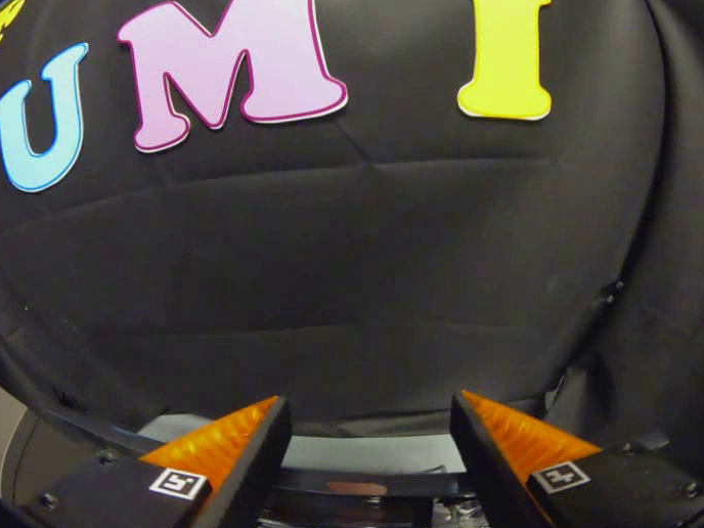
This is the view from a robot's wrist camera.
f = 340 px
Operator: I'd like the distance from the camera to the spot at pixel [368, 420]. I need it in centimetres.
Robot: roughly 84 centimetres
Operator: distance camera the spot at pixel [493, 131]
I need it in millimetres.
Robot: roughly 418 millimetres
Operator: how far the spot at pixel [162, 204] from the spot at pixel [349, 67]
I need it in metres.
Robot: roughly 0.38 metres
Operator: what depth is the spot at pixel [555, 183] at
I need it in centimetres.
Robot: roughly 46 centimetres
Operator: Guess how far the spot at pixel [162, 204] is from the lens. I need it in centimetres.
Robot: roughly 49 centimetres
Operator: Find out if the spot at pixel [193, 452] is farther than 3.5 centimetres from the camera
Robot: yep
